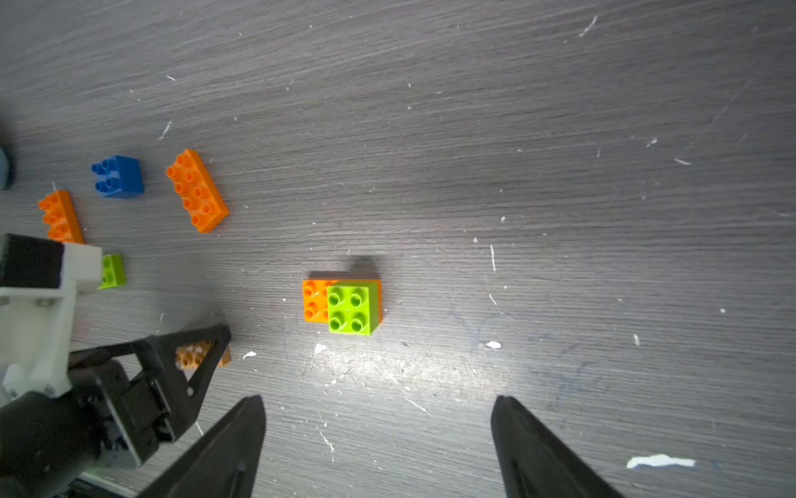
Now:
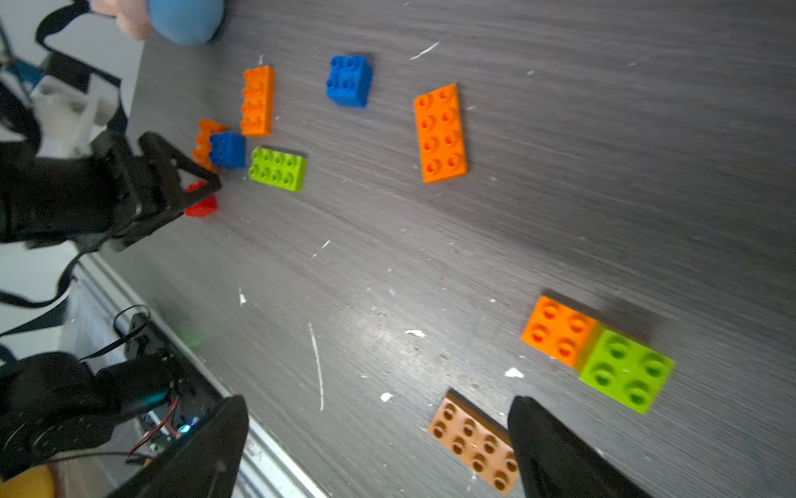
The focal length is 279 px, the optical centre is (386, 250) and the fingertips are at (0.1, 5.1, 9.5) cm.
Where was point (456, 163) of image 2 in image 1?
[210, 208]
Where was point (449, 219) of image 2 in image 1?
[232, 252]
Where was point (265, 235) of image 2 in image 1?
[116, 335]
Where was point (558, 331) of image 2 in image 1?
[321, 301]
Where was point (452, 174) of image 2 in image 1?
[212, 217]
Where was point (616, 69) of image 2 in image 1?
[281, 96]
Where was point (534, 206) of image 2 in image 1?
[278, 214]
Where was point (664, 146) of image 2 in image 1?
[328, 137]
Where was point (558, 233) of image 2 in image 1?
[300, 227]
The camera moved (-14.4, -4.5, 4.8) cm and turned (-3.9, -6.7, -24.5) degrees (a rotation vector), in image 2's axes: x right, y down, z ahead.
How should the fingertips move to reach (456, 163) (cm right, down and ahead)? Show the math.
Match in image 1: (210, 208)
Lens distortion: small
Without the rotation = (210, 208) rotated by (3.9, 6.7, 24.5) degrees = (284, 132)
Disparity in x = 284 − 456 = -172 px
Pixels from centre = 284 − 386 = -102 px
Depth = (focal length × move right − pixels from centre × move ahead) ÷ disparity = (279 × (-14.4) − (-102) × 4.8) ÷ (-172) = (-4017.6 − (-489.6)) ÷ (-172) = -3528 ÷ (-172) = 20.5 cm
Right of the camera ≈ 5.1 cm
Down from the camera ≈ -5.9 cm
From the fingertips = (right, down, depth) − fingertips = (5.1, -5.9, 20.5) − (0.1, 5.1, 9.5) = (5.0, -11.0, 11.0) cm
Between the fingers? no
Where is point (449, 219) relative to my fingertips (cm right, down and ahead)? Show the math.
Match in image 1: (232, 252)
Lens distortion: small
Without the rotation = (232, 252) rotated by (3.9, 6.7, 24.5) degrees = (286, 179)
Disparity in x = 286 − 449 = -163 px
Pixels from centre = 286 − 386 = -100 px
Depth = (focal length × move right − pixels from centre × move ahead) ÷ disparity = (279 × (-14.4) − (-100) × 4.8) ÷ (-163) = (-4017.6 − (-480)) ÷ (-163) = -3537.6 ÷ (-163) = 21.7 cm
Right of the camera ≈ 4.8 cm
Down from the camera ≈ -2.2 cm
From the fingertips = (right, down, depth) − fingertips = (4.8, -2.2, 21.7) − (0.1, 5.1, 9.5) = (4.7, -7.3, 12.2) cm
Between the fingers? no
